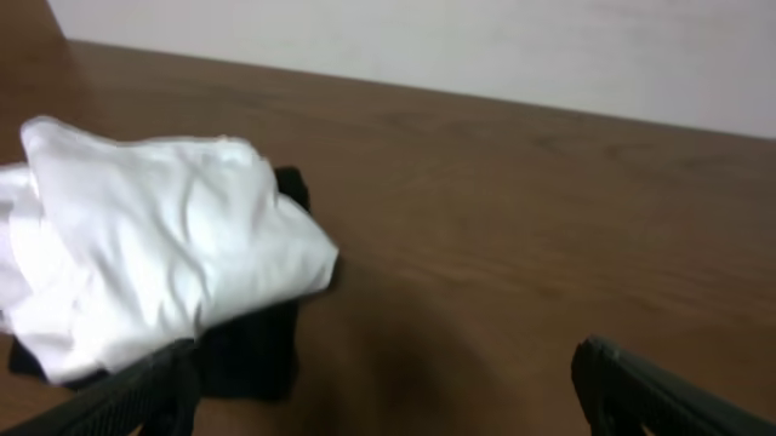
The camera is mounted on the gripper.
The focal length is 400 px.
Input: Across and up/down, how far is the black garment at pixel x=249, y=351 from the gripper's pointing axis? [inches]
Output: Left 3.5 inches, down 4.4 inches
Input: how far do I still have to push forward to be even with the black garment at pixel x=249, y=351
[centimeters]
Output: 11.4 centimeters
